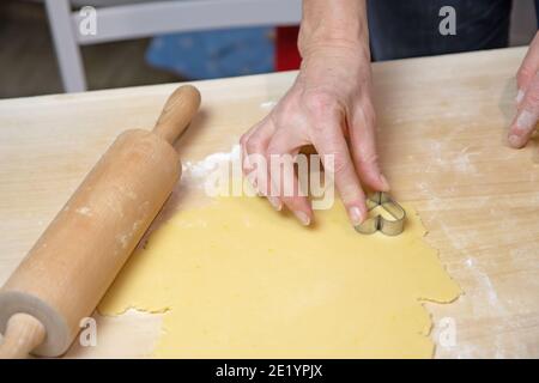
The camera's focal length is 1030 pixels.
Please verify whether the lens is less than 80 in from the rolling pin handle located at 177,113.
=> Yes.
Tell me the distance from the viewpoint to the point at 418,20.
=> I'd say 49.3 in.
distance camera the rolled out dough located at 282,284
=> I'd estimate 36.1 in.
